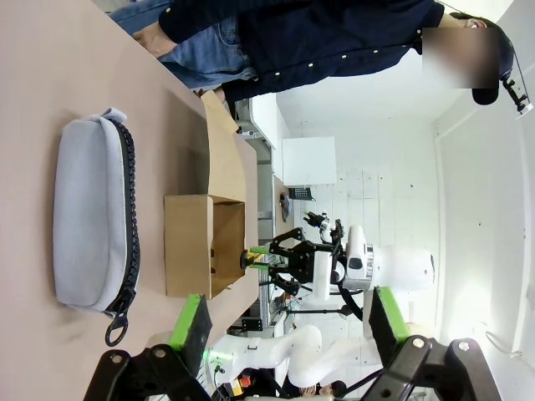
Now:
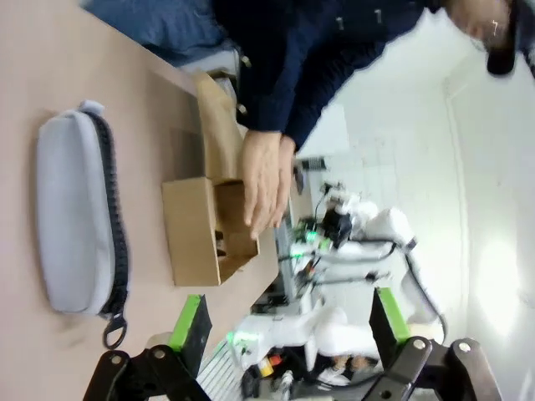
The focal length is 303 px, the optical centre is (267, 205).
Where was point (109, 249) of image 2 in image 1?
[124, 251]
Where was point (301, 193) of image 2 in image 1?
[285, 220]
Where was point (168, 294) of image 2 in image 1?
[162, 301]
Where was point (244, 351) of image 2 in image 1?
[218, 369]
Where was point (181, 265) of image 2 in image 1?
[175, 276]
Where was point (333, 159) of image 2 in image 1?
[320, 189]
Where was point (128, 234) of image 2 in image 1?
hidden
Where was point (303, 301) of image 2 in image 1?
[277, 327]
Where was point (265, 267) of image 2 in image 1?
[249, 288]
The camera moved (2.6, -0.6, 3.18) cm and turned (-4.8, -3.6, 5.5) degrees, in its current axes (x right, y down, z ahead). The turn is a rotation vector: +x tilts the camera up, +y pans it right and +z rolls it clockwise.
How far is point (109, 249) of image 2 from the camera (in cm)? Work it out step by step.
Match in image 1: (124, 251)
Lens distortion: too large to triangulate
Estimated depth ≈ 25.3 cm
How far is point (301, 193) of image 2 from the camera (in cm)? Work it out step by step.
Match in image 1: (285, 220)
Lens distortion: small
With the camera's turn undone = (285, 220) rotated by (4.8, 3.6, -5.5) degrees = (304, 192)
Disparity in x = 304 − 301 = 3 px, too small to triangulate
Estimated depth ≈ 240.1 cm
